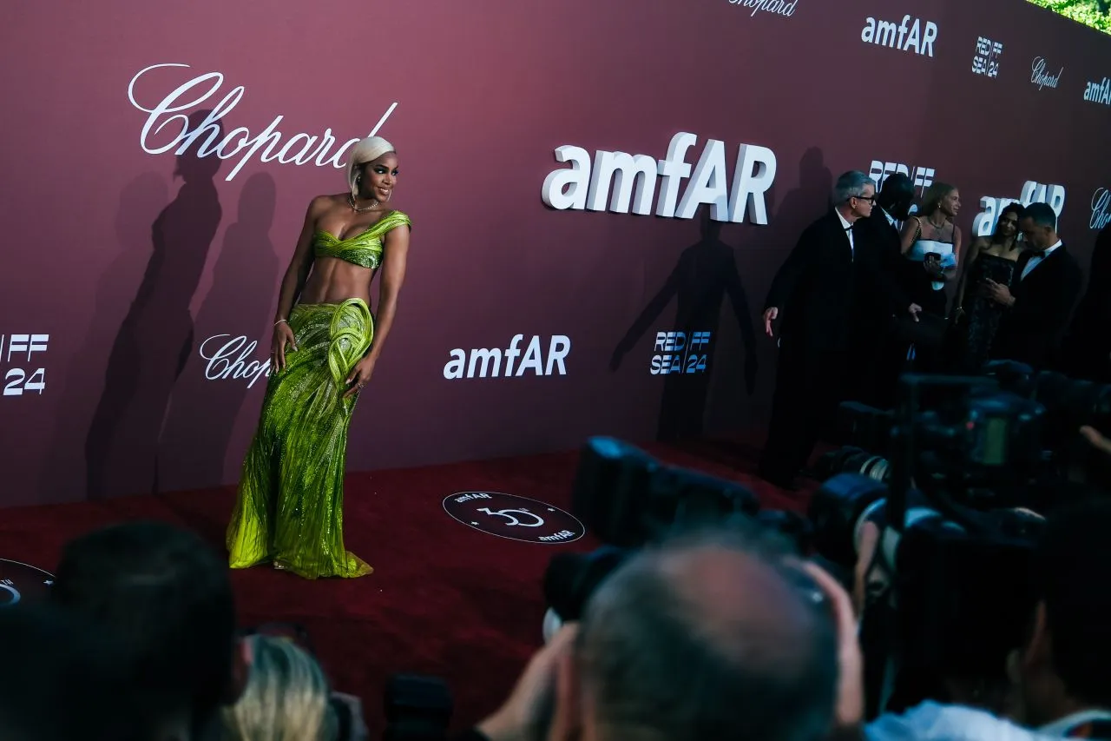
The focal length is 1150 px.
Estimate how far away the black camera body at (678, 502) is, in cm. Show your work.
Edges: (543, 619), (809, 532)
Real size: about 33.9 cm
Size in the image = sqrt((809 - 543)^2 + (619 - 532)^2) = 280 px
Distance = focal length * real size / size in the image = 1150 * 33.9 / 280 = 139.2 cm
